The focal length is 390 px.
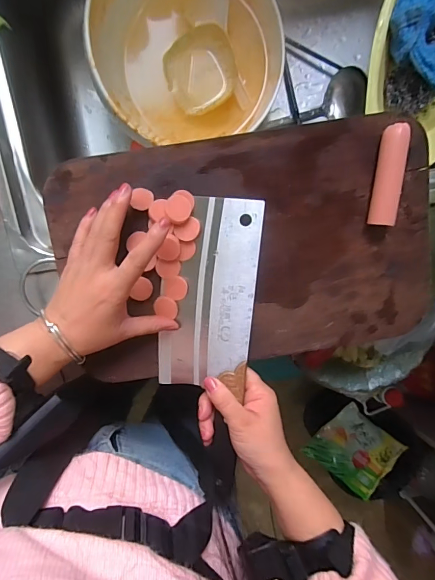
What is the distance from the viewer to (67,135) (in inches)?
21.09

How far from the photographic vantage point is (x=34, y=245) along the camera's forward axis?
0.386 meters

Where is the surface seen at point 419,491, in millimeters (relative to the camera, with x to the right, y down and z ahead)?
(599, 605, 1189)

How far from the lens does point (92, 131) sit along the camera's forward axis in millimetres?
559

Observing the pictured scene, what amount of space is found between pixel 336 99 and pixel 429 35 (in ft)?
0.451

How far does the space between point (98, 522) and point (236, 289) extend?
0.734 feet

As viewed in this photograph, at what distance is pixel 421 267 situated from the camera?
16.04 inches

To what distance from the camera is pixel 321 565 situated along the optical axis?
31.2 cm

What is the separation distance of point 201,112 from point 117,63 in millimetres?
123

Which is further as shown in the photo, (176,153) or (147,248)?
(176,153)

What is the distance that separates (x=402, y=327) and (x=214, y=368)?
196mm

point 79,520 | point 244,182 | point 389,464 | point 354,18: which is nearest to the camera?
point 79,520

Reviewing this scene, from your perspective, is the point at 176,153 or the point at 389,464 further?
the point at 389,464

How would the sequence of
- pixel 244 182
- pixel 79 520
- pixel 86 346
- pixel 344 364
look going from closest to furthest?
pixel 79 520, pixel 86 346, pixel 244 182, pixel 344 364

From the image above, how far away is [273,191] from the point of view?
37.4 cm

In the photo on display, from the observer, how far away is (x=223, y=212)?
1.178ft

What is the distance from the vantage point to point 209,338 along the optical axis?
14.77 inches

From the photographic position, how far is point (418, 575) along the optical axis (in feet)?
4.038

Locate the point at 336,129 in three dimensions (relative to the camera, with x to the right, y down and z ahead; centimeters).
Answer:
(10.7, -14.6, 37.3)

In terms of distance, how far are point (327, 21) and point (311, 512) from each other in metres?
0.630

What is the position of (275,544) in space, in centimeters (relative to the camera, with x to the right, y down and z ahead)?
(5.0, 22.3, 33.4)

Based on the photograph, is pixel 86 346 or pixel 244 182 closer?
pixel 86 346

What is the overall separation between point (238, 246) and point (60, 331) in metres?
0.175
